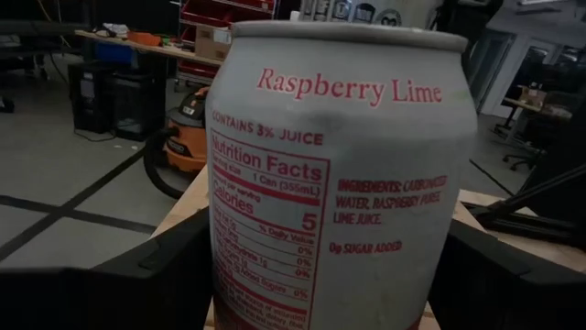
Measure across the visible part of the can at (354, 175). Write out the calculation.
True size ≈ 6.0 cm
Endpoints: (209, 175), (459, 175)
Size in pixels = 459 - 209 = 250 px
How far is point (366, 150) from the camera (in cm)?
5.6
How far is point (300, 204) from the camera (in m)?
0.06
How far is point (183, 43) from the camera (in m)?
2.53
